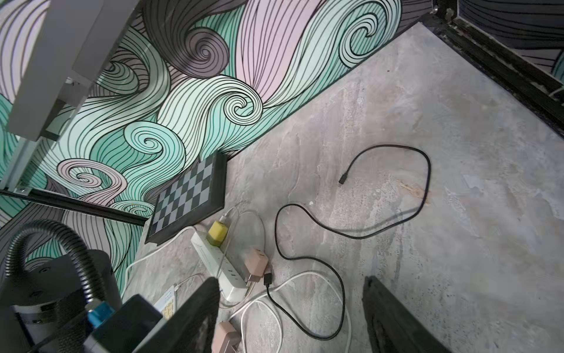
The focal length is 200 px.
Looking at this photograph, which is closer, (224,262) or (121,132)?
(224,262)

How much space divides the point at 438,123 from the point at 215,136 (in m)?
0.544

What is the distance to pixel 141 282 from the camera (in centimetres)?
67.3

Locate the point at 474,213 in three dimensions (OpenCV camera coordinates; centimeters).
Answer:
(22.5, 4.4, 23.7)

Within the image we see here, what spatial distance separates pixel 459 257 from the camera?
0.231m

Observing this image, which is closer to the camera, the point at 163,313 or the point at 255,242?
the point at 255,242

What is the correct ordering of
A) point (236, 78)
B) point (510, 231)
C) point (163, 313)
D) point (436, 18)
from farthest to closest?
point (163, 313) → point (236, 78) → point (436, 18) → point (510, 231)

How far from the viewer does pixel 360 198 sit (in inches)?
12.78

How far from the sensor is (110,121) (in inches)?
20.58

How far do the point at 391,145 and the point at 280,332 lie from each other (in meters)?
0.336

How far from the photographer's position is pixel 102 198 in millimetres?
750

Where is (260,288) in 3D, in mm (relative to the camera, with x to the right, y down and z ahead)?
(-49, 201, 374)

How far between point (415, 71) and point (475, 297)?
328 mm

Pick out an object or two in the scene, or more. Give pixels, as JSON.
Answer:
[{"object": "loose black cable", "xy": [343, 282]}]

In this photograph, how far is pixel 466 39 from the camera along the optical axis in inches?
13.02

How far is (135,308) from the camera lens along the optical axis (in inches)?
5.20

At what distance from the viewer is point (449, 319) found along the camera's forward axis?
21.7cm

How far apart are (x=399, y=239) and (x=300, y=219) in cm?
16.6
